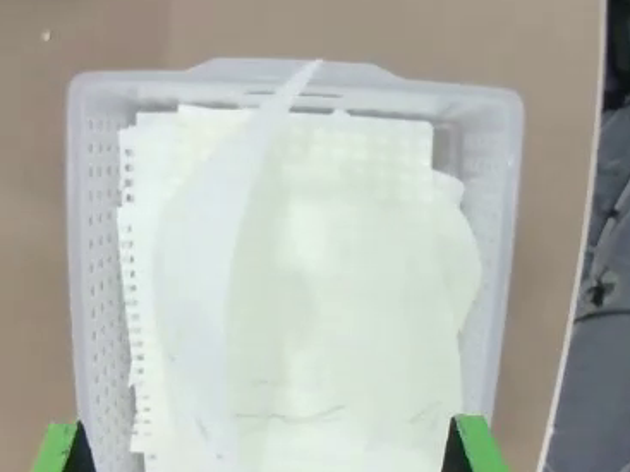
[request] For the log: distance between the paper at (308, 326) and the spot at (9, 14)? (in m)
[reply] 0.267 meters
[request] What is the depth value of the paper at (308, 326)? (in m)
[reply] 0.346 meters
[request] What's the distance from my viewpoint to the spot at (562, 191)? (in m)
[reply] 0.359 meters
[request] Which has the lower depth value, the spot at (177, 95) or the spot at (12, 357)?
[reply] The spot at (177, 95)
